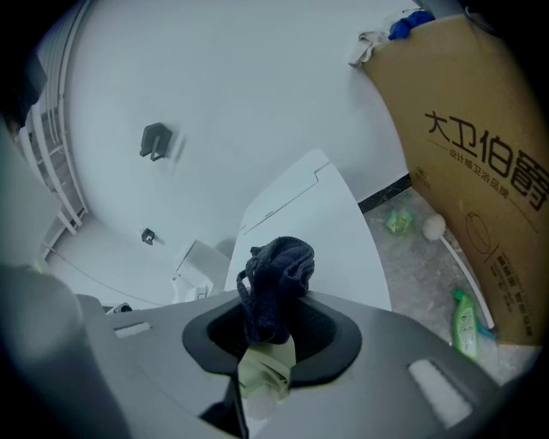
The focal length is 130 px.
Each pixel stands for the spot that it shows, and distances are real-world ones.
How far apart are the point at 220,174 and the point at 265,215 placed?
1.247 feet

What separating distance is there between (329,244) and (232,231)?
0.80m

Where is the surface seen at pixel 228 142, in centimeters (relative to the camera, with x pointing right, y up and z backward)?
(-19.7, 35.2, -48.6)

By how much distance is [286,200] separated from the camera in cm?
34.9

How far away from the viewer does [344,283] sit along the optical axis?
5.32 inches

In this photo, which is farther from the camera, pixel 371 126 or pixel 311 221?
pixel 371 126

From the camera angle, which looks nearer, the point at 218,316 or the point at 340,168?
the point at 218,316

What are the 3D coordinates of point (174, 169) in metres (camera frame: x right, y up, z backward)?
(-0.557, 0.308, -0.586)

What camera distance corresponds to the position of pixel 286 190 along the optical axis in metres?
0.38

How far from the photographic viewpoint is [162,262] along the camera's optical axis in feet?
5.30

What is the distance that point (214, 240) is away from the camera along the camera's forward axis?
99.9 centimetres

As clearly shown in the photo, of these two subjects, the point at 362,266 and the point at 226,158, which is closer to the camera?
the point at 362,266

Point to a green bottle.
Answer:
(463, 321)

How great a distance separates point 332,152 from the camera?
1.546ft

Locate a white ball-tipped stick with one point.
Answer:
(433, 225)

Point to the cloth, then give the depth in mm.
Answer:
[275, 273], 87 mm

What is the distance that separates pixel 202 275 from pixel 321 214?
0.81 m

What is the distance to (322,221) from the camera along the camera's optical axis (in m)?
0.22

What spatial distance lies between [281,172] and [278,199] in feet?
0.78

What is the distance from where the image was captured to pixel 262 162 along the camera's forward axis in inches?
21.25

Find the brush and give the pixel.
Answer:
(265, 369)
